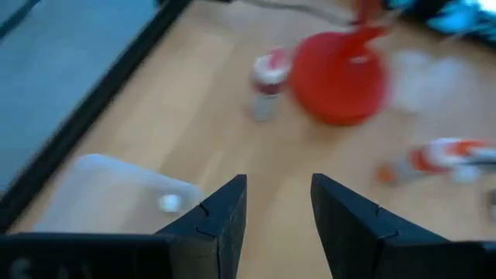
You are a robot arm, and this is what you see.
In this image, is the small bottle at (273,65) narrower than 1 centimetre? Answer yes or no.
no
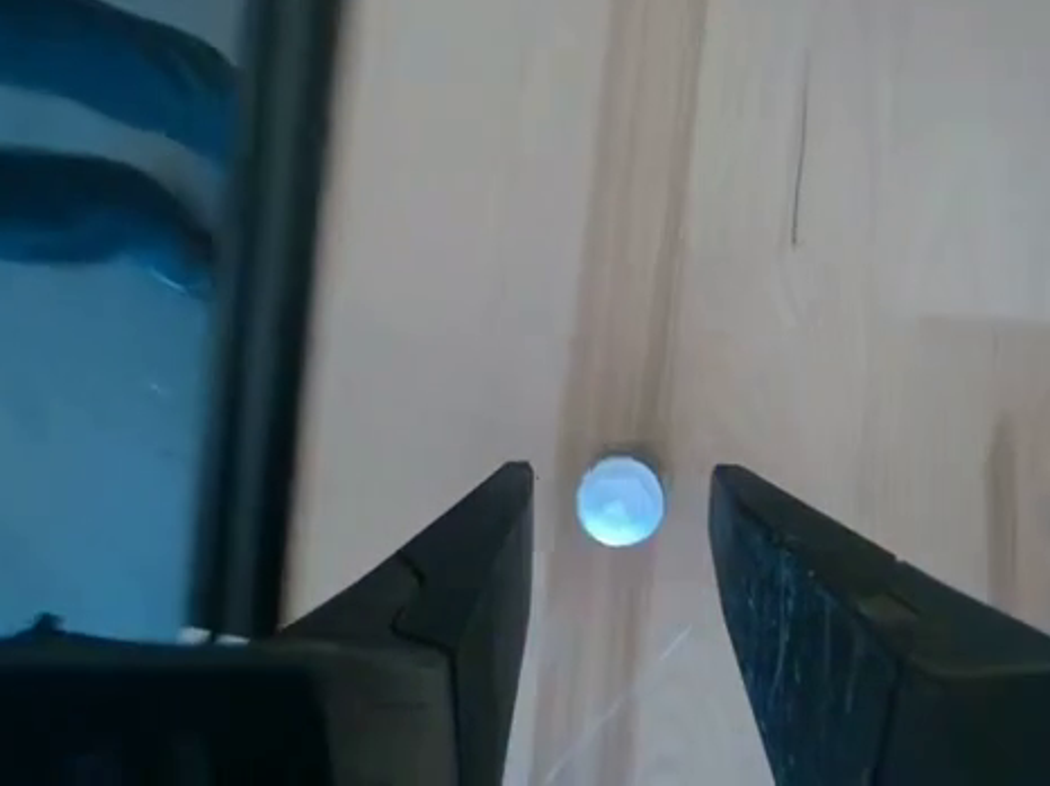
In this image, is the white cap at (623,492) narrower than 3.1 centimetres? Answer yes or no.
yes
